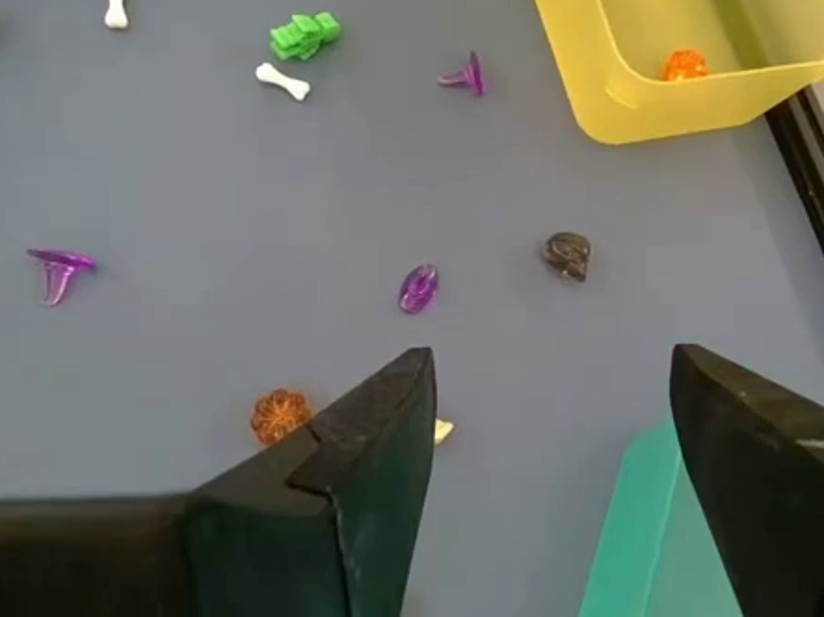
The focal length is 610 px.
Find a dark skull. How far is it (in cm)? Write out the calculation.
Position in the image: (566, 255)
Edges: (544, 257), (590, 257)
Span in pixels = 590 - 544 = 46 px
Actual span ≈ 2.2 cm
Depth = focal length · actual span / span in pixels = 610 · 2.2 / 46 = 29.2 cm
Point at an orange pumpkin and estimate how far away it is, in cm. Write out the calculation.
Position in the image: (278, 415)
Edges: (252, 430), (306, 397)
Span in pixels = √((306 - 252)² + (430 - 397)²) = 63 px
Actual span ≈ 2.4 cm
Depth = focal length · actual span / span in pixels = 610 · 2.4 / 63 = 23.2 cm
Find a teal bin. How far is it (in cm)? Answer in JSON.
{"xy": [646, 525], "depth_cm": 21.7}
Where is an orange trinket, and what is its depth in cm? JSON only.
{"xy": [683, 64], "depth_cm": 33.0}
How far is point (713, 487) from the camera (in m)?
0.09
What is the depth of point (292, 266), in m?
0.27
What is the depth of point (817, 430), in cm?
7.2
